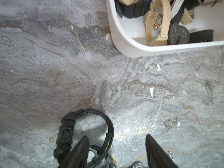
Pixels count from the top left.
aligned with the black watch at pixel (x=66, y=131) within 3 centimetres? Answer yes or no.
No.
